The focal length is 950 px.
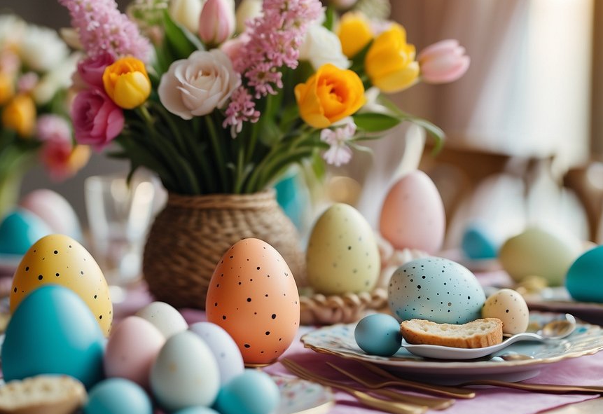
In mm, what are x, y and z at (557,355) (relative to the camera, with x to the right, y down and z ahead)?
(242, 141, 896)

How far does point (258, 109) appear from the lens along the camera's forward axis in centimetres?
117

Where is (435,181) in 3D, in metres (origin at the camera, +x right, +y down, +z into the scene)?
(0.49, -0.09, 3.51)

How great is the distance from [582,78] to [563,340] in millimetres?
2930

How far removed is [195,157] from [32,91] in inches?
37.5

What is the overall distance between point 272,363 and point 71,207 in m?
2.94

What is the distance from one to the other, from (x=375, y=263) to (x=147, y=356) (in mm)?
532

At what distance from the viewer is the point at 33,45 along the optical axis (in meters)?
2.11

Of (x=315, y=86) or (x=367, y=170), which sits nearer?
(x=315, y=86)

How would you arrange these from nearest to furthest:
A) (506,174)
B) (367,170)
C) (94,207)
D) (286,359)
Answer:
(286,359) < (94,207) < (506,174) < (367,170)

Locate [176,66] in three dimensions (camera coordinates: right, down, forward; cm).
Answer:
(-14, -16, 109)

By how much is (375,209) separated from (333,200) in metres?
1.46

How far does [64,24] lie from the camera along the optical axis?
12.7 ft

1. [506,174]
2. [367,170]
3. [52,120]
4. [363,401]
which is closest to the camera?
[363,401]

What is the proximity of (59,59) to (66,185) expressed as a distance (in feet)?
5.55

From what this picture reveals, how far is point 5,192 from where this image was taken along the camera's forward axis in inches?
79.8

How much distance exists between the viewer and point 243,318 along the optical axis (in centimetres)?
91

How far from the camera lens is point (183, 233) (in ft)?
3.96

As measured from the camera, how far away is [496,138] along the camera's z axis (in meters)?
3.98

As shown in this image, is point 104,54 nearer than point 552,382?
No

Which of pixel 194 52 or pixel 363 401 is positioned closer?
pixel 363 401

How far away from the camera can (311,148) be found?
4.01 ft

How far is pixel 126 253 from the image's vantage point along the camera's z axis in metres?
1.49
